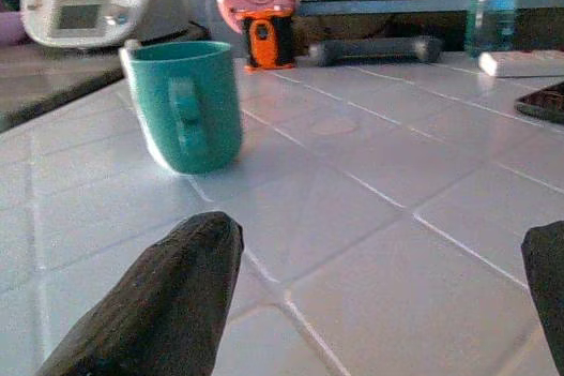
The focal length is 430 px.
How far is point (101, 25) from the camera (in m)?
0.806
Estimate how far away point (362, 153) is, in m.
0.372
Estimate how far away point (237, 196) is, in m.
0.316
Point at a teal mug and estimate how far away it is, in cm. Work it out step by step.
Pixel: (182, 81)
Opposite edges: (136, 111), (237, 96)
Apparent span = √((237 - 136)² + (111 - 96)²) = 102 px
Physical span ≈ 7.2 cm
Distance from the camera = focal length × physical span / apparent span = 430 × 7.2 / 102 = 30.4 cm
